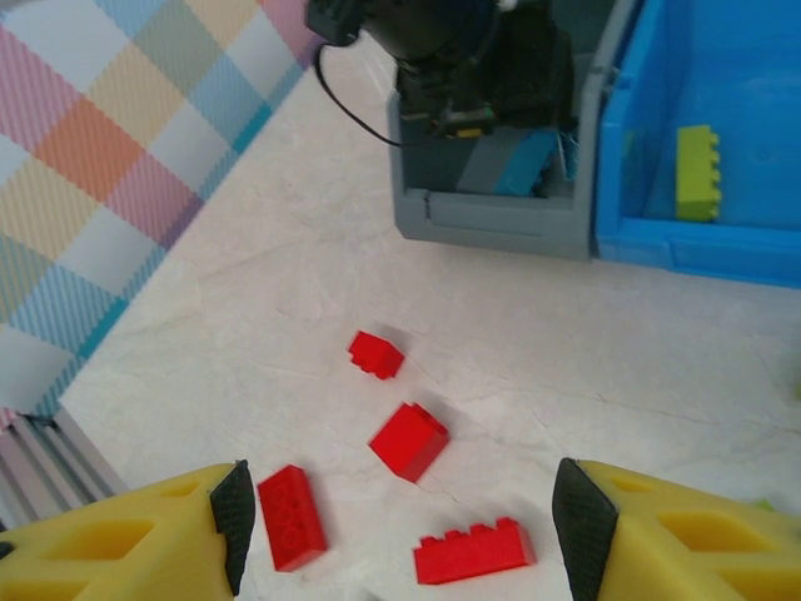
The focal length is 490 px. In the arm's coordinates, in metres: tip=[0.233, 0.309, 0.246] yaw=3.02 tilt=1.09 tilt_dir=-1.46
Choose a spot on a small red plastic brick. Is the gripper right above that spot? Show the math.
Small red plastic brick: at (295, 535)
Where the gripper would land: (574, 576)
Error right in the picture ≈ -0.174 m
Error up in the picture ≈ 0.030 m
Picture right, in the arm's axes = (cos(yaw), sin(yaw)) = (cos(3.02), sin(3.02)) = (-0.993, 0.121)
Picture up, in the arm's axes = (-sin(yaw), cos(yaw)) = (-0.121, -0.993)
Move = error right × picture right + error up × picture up = -0.174 × (-0.993, 0.121) + 0.030 × (-0.121, -0.993) = (0.169, -0.051) m
Target = tip + move = (0.233, 0.309) + (0.169, -0.051) = (0.402, 0.258) m
Length of the move = √(0.169² + (-0.051)²) = 0.177 m
Lined up (within 0.02 m)? 0.177 ≥ 0.02, so no
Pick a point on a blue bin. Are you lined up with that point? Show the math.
Blue bin: at (716, 63)
Where the gripper would land: (574, 576)
Error right in the picture ≈ 0.183 m
Error up in the picture ≈ 0.348 m
Picture right, in the arm's axes = (cos(yaw), sin(yaw)) = (cos(3.02), sin(3.02)) = (-0.993, 0.121)
Picture up, in the arm's axes = (-sin(yaw), cos(yaw)) = (-0.121, -0.993)
Move = error right × picture right + error up × picture up = 0.183 × (-0.993, 0.121) + 0.348 × (-0.121, -0.993) = (-0.224, -0.323) m
Target = tip + move = (0.233, 0.309) + (-0.224, -0.323) = (0.009, -0.014) m
Length of the move = √((-0.224)² + (-0.323)²) = 0.393 m
Lined up (within 0.02 m)? 0.393 ≥ 0.02, so no
